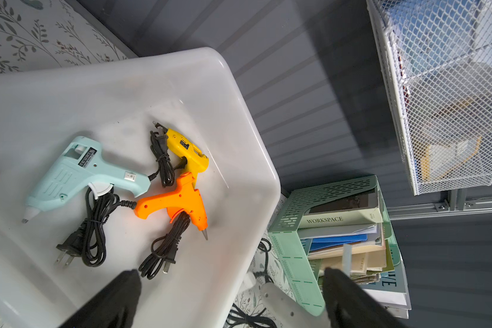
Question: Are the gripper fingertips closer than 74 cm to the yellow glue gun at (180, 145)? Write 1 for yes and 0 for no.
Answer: 1

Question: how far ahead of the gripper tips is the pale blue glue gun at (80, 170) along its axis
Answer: 16 cm

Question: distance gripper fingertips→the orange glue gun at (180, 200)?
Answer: 25 cm

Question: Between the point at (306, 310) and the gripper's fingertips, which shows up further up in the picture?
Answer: The gripper's fingertips

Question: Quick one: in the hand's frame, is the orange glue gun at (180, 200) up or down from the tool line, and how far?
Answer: Down by 11 cm

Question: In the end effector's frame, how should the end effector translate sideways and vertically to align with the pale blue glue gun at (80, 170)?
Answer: Left by 19 cm, then down by 3 cm

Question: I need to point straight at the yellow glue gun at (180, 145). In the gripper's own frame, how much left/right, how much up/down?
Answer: Left by 9 cm, then down by 5 cm

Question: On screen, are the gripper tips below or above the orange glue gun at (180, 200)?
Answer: Below

